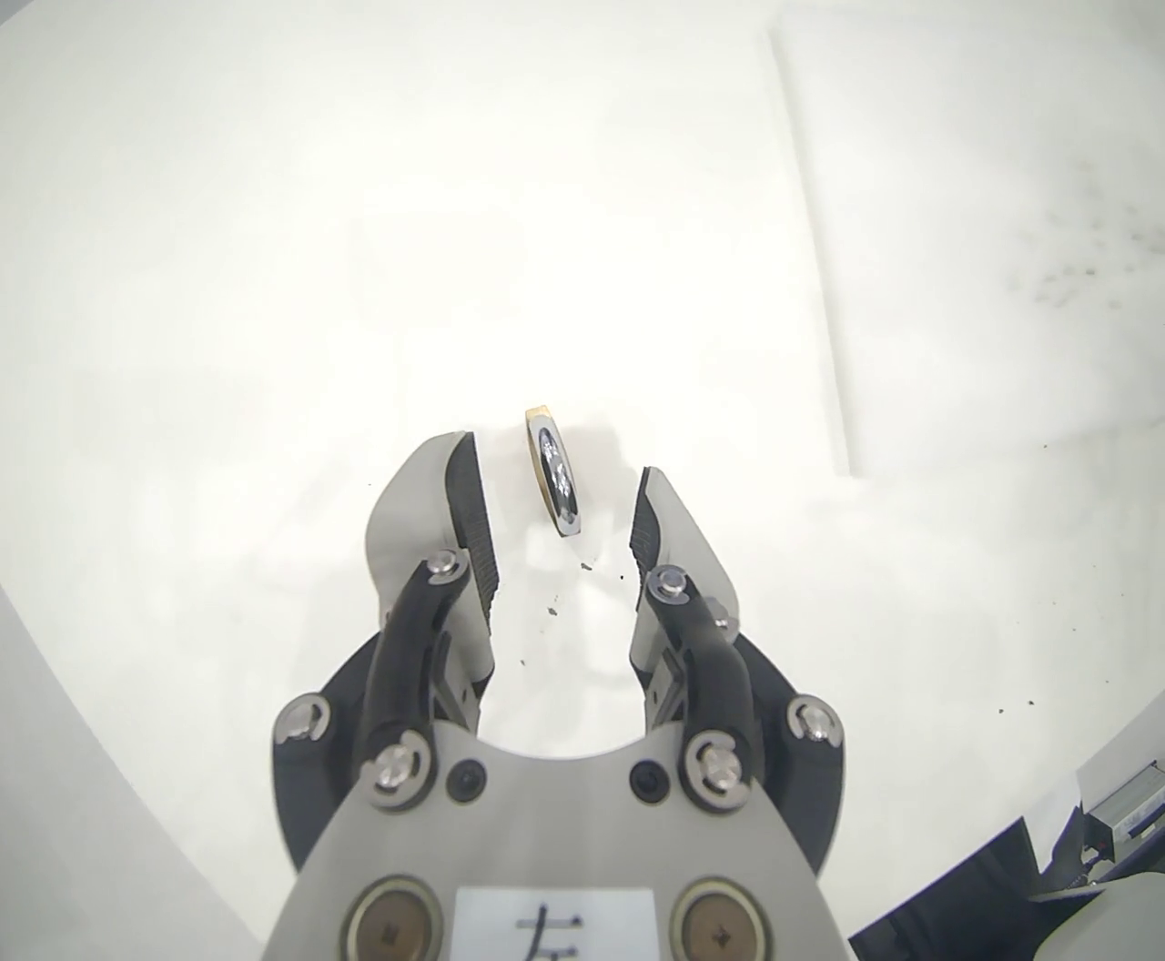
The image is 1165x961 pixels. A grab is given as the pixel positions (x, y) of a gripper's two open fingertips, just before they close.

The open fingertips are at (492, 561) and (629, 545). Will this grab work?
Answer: No

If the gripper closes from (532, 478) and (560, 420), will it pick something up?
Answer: No

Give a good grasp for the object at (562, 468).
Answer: [[510, 483], [594, 455]]

